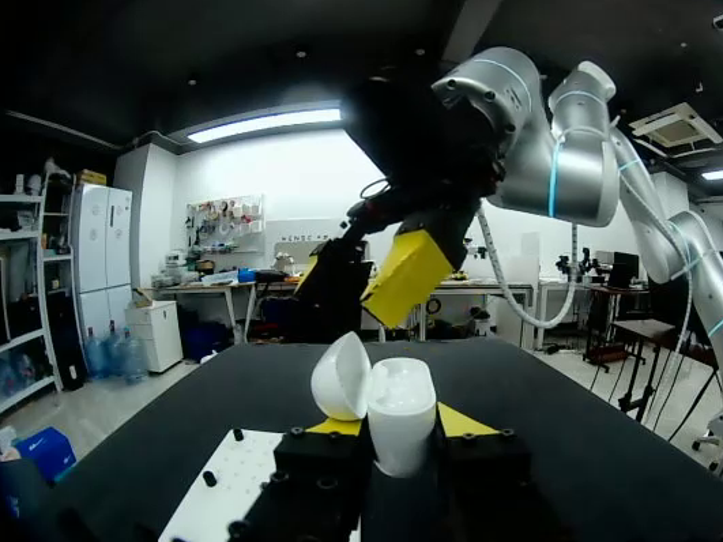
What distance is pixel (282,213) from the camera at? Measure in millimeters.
3174
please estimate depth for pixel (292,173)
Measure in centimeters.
316.8
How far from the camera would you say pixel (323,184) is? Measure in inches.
123.9
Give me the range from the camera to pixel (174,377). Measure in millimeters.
2035
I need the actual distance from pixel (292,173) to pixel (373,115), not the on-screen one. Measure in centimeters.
328.5
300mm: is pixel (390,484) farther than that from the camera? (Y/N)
N
